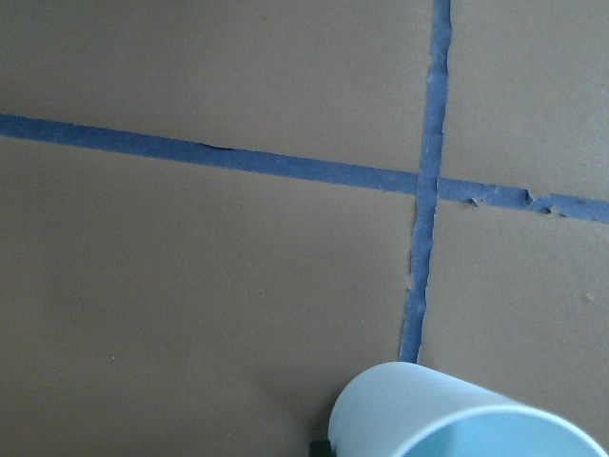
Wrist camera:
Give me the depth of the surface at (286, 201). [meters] 0.196 m, roughly.
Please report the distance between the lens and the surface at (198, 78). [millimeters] Maybe 198 mm.
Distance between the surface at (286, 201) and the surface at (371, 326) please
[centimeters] roughly 6.6 cm
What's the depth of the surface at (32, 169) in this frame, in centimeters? I'd estimate 19.1 cm.
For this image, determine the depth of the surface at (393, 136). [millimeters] That's 201 mm.
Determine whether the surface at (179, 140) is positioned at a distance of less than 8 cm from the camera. No.
